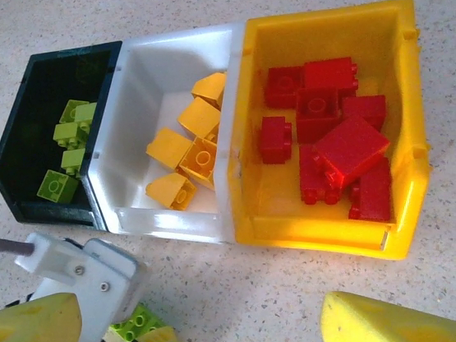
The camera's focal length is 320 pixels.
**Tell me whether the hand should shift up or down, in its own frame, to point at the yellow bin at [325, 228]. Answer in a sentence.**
For pointing at the yellow bin at [325, 228], the required vertical shift in the tool frame is down.

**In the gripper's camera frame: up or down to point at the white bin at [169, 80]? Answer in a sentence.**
To be aimed dead at the white bin at [169, 80], I should move in my camera view up.

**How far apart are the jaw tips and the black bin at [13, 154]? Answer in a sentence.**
The gap from the gripper tips to the black bin at [13, 154] is around 31.1 cm.

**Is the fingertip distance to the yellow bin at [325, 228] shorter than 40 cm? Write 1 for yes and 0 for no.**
1

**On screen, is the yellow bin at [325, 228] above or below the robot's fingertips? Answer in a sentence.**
The yellow bin at [325, 228] appears above the robot's fingertips in the shot.

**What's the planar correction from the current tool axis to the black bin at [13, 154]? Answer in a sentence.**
The in-plane displacement from the gripper axis to the black bin at [13, 154] amounts to 19.0 cm left and 4.0 cm down.

